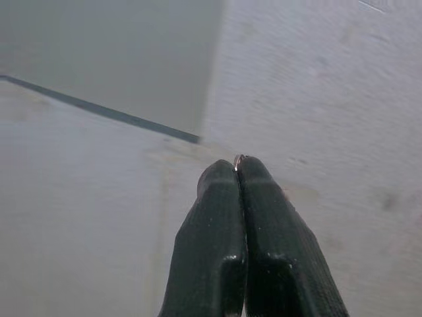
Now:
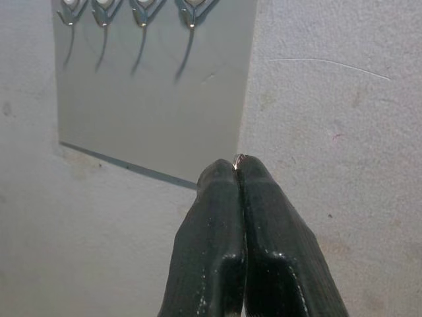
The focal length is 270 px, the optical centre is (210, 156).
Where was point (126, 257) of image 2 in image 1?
[79, 207]
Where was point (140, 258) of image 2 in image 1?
[96, 207]
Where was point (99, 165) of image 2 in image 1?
[45, 103]
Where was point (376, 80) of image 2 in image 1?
[369, 12]
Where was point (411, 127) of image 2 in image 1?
[396, 69]
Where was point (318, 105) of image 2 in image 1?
[303, 39]
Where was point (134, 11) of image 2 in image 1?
out of view
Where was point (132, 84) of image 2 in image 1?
out of view
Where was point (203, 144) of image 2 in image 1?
[171, 79]
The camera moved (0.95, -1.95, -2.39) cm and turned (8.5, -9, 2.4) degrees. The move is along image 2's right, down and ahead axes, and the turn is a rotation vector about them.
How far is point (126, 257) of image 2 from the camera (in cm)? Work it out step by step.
Same point in image 1: (79, 207)
Lens distortion: small
With the camera's turn undone = (79, 207) rotated by (-8.5, 9, -2.4) degrees = (127, 250)
Shift in y = 250 − 257 = -7 px, too small to triangulate
Depth by eye ≈ 38.7 cm
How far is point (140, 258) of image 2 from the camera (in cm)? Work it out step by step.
Same point in image 1: (96, 207)
Lens distortion: small
With the camera's turn undone = (96, 207) rotated by (-8.5, 9, -2.4) degrees = (143, 250)
Shift in y = 250 − 258 = -8 px, too small to triangulate
Depth by eye ≈ 37.2 cm
